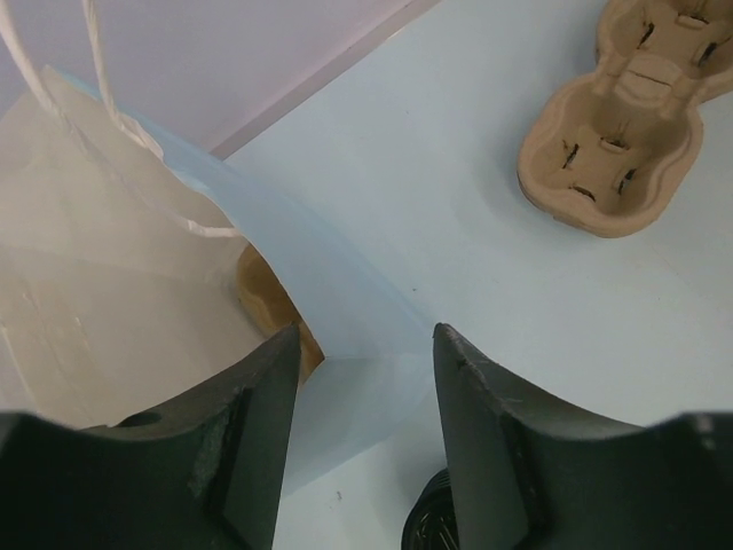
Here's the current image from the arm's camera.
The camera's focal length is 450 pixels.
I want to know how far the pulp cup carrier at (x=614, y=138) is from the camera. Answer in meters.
0.341
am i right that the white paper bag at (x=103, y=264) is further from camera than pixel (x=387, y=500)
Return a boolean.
False
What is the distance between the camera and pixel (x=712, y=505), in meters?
0.034
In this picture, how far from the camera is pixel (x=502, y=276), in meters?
0.384
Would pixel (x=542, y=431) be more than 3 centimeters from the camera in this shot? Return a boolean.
True
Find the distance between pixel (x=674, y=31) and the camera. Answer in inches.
13.3
